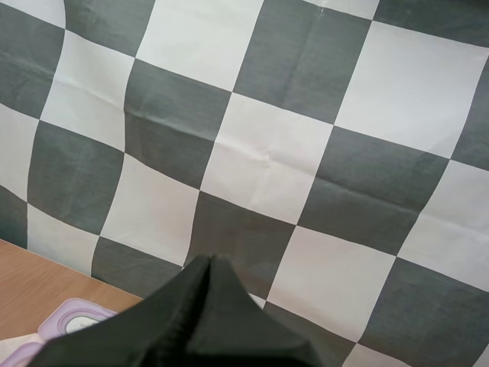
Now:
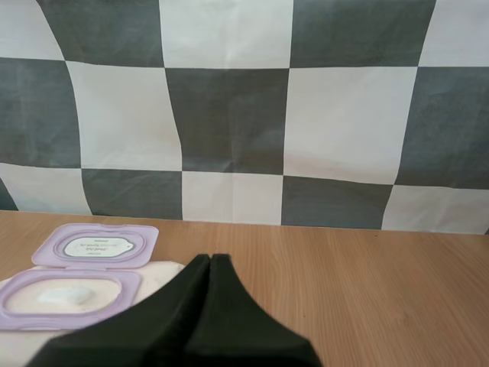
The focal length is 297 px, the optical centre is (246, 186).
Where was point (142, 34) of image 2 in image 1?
[192, 162]
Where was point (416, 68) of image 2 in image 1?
[394, 257]
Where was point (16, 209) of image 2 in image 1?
[26, 247]
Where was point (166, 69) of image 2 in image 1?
[200, 192]
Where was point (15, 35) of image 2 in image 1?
[96, 125]
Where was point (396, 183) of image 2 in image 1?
[359, 342]
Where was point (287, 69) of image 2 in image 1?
[294, 225]
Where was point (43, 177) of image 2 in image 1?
[64, 231]
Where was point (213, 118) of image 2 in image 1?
[224, 238]
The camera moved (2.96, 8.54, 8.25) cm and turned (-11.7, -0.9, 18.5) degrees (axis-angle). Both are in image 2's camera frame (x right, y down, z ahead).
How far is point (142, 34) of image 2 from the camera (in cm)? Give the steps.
Match in image 1: (192, 162)
Lens distortion: small
Corrected for the turn = (192, 162) rotated by (11.7, 0.9, -18.5) degrees = (180, 119)
Disparity in y = 119 − 34 = 85 px
Pixels from centre = 119 − 186 = -67 px
Depth = (focal length × move down − pixels from centre × move ahead) ÷ disparity = (297 × 8.54 − (-67) × 8.25) ÷ 85 = (2536.38 − (-552.75)) ÷ 85 = 3089.13 ÷ 85 = 36.3 cm
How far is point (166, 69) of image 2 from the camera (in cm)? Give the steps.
Match in image 1: (200, 192)
Lens distortion: small
Corrected for the turn = (200, 192) rotated by (11.7, 0.9, -18.5) degrees = (199, 146)
Disparity in y = 146 − 69 = 77 px
Pixels from centre = 146 − 186 = -40 px
Depth = (focal length × move down − pixels from centre × move ahead) ÷ disparity = (297 × 8.54 − (-40) × 8.25) ÷ 77 = (2536.38 − (-330)) ÷ 77 = 2866.38 ÷ 77 = 37.2 cm
